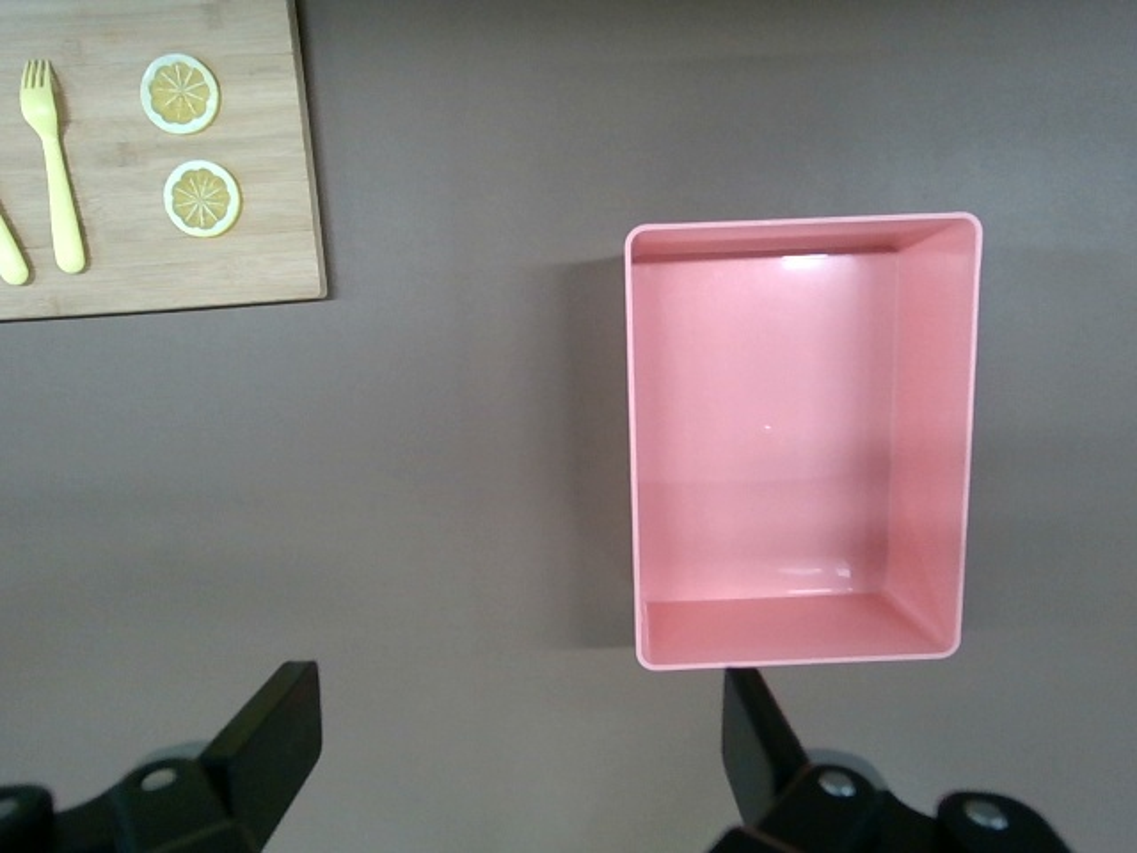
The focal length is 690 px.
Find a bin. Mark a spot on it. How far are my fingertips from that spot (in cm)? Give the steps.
Where the fingertips would meet: at (527, 679), depth ≈ 16.4 cm
Bin: at (800, 445), depth ≈ 58.5 cm
Forward = object depth − fingertip depth = 58.5 − 16.4 = 42.1 cm
Right of the fingertips ≈ 20.4 cm
Down from the fingertips ≈ -4.6 cm
Distance = √(forward² + right² + down²) = √(42.1² + 20.4² + (-4.6)²) = 47.0 cm
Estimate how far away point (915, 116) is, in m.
0.542
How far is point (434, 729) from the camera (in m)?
0.628
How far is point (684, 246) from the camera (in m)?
0.528
